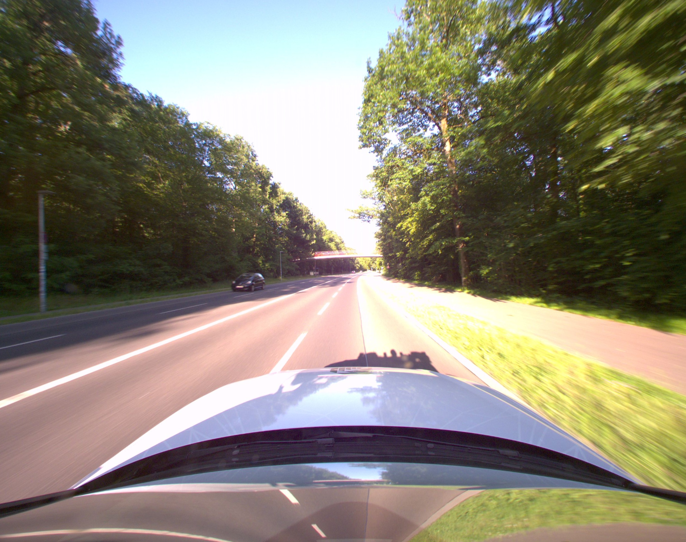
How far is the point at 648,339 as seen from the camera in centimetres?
511

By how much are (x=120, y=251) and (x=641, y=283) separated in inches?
1054

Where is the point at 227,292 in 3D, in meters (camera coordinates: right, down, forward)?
(-8.76, 1.63, 18.64)

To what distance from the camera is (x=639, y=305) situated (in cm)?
795

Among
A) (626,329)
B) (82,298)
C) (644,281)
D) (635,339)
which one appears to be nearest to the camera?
(635,339)

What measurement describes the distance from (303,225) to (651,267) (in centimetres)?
6361

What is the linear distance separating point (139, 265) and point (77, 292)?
17.6 ft

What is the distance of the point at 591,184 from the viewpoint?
20.4 ft

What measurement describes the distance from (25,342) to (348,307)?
28.1 ft

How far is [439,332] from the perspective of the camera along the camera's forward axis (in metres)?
6.17

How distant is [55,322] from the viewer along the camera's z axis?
7715 millimetres

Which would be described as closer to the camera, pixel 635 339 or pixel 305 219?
pixel 635 339

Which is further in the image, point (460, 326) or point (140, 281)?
point (140, 281)

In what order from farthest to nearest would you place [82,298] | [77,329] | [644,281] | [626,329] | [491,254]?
[82,298], [491,254], [644,281], [77,329], [626,329]

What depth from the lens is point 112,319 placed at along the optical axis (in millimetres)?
8314

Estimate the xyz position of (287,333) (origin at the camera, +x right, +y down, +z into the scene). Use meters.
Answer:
(-1.50, 1.55, 6.33)

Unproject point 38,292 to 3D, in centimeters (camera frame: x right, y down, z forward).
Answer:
(-1652, 121, 1369)

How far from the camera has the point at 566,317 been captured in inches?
288

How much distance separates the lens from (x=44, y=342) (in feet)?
18.2

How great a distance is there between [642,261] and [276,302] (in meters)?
13.1

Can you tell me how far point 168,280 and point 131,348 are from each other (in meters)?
20.1

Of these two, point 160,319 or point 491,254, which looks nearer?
point 160,319

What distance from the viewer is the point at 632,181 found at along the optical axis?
622 centimetres
